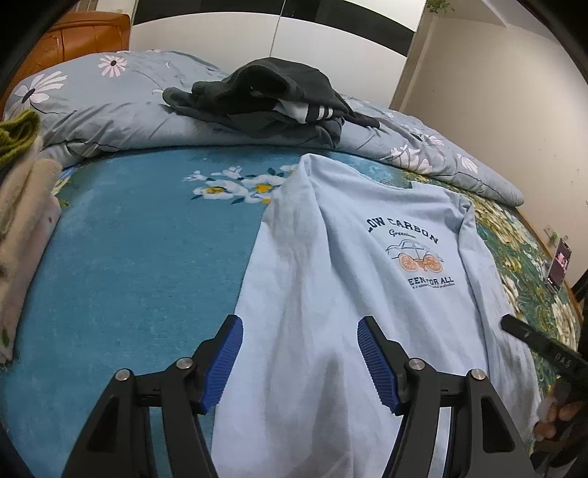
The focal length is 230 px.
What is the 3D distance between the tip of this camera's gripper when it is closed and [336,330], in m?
0.045

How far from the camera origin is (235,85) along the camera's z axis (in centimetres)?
26.6

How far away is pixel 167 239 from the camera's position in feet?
0.666

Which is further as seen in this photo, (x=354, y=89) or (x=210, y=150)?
(x=354, y=89)

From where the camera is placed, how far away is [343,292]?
19.2 centimetres

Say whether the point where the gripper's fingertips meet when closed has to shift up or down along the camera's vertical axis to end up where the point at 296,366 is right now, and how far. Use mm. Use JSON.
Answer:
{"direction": "down", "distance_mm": 36}

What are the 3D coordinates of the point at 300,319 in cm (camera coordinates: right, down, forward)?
(0.2, 4.3, 15.5)

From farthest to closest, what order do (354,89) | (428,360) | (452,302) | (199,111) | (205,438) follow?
1. (354,89)
2. (199,111)
3. (452,302)
4. (428,360)
5. (205,438)

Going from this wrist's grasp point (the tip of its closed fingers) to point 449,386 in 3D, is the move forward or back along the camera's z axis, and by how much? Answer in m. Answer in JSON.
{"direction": "back", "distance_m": 0.068}

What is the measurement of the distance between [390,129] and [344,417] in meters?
0.644

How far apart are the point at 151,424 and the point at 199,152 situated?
0.382 metres

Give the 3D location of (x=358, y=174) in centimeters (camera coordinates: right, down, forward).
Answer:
(9.1, -12.3, 30.9)

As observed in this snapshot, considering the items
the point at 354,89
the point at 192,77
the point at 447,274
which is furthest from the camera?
the point at 354,89

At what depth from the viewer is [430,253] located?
0.256m

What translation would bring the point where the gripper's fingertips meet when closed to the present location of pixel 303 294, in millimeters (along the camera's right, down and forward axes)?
(5, -8, 36)

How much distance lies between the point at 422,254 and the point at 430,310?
8.1 cm

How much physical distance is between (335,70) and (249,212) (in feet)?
5.486

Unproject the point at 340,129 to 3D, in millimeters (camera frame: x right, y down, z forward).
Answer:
(81, -244, 372)

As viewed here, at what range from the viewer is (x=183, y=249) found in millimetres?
200

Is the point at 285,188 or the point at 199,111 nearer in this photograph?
the point at 285,188

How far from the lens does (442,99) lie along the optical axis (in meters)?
1.829

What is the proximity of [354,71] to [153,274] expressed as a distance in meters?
1.858

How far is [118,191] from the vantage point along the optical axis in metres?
0.236

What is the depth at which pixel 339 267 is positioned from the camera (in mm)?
208

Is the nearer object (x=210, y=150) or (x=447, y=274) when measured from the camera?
(x=447, y=274)

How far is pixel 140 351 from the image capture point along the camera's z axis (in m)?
0.127
